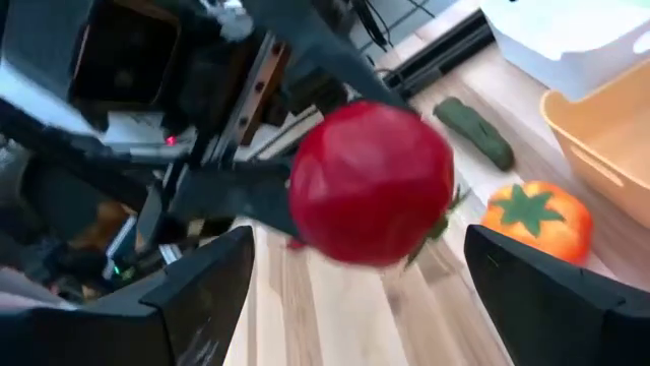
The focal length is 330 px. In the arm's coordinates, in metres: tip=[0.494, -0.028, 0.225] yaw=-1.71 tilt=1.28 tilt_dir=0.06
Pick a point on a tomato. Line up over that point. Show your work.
Tomato: pixel (371, 181)
Spot straight below the gripper: (366, 246)
Offset right in the picture ~ 0.012 m
Offset up in the picture ~ 0.009 m
Picture right, in the arm's axes = (cos(yaw), sin(yaw)) = (cos(-1.71), sin(-1.71)) = (-0.139, -0.990)
Picture up, in the arm's axes = (-sin(yaw), cos(yaw)) = (0.990, -0.139)
Move = offset right * picture right + offset up * picture up = 0.012 * (-0.139, -0.990) + 0.009 * (0.990, -0.139) = (0.007, -0.013) m
Goal = tip + move = (0.494, -0.028) + (0.007, -0.013) = (0.501, -0.041) m
Length of the move = sqrt(0.007**2 + (-0.013)**2) = 0.015 m
Lined up before moving (within 0.02 m)? 0.015 < 0.02, so yes
